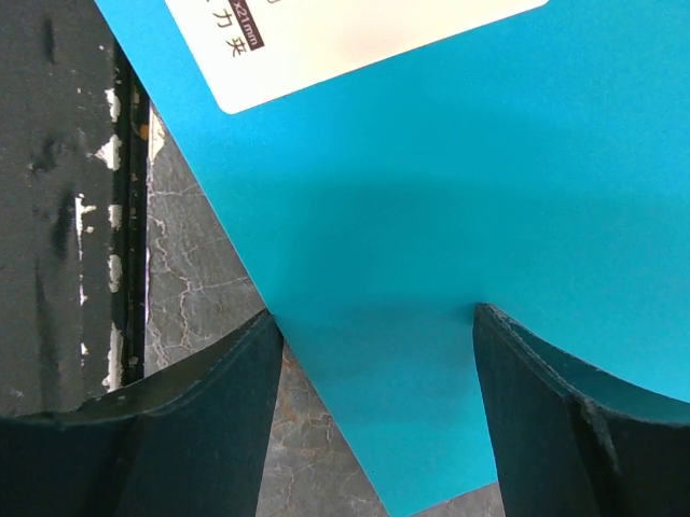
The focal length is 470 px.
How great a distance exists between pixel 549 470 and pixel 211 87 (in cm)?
11.0

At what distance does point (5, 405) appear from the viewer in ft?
0.454

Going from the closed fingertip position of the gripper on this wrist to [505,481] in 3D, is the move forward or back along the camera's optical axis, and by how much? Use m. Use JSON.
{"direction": "back", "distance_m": 0.041}

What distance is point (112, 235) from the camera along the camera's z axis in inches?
5.14

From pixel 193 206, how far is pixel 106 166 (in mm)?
23

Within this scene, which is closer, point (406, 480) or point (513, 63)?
point (513, 63)

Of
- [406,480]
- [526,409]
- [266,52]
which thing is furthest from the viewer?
[406,480]

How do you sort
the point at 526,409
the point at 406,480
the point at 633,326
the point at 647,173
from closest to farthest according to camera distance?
the point at 526,409
the point at 647,173
the point at 633,326
the point at 406,480

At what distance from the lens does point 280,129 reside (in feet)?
0.397

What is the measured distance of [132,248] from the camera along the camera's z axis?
0.133 m

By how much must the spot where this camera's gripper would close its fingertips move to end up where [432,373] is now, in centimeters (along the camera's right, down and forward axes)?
(1.9, 2.2, 1.0)

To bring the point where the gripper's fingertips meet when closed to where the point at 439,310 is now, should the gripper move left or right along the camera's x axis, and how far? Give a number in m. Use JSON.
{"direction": "right", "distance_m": 0.019}

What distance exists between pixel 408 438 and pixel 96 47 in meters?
0.153

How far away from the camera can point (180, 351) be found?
0.481ft

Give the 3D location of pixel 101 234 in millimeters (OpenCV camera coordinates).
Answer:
(-65, -7, 130)

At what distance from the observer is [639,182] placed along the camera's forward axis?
0.438 ft

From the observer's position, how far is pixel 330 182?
12.8cm

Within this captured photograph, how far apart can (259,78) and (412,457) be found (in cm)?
14.2

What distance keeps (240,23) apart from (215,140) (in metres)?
0.029

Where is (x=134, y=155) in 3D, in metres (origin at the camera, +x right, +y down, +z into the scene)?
(-0.054, -0.027, 0.125)

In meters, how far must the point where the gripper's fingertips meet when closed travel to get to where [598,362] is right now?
0.082

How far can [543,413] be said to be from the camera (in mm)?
81

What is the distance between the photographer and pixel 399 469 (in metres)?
0.177

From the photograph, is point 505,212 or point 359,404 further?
point 359,404

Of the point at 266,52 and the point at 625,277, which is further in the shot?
the point at 625,277

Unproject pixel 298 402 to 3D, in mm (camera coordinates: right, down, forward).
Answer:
(-16, 50, 165)

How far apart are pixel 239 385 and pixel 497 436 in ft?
0.211
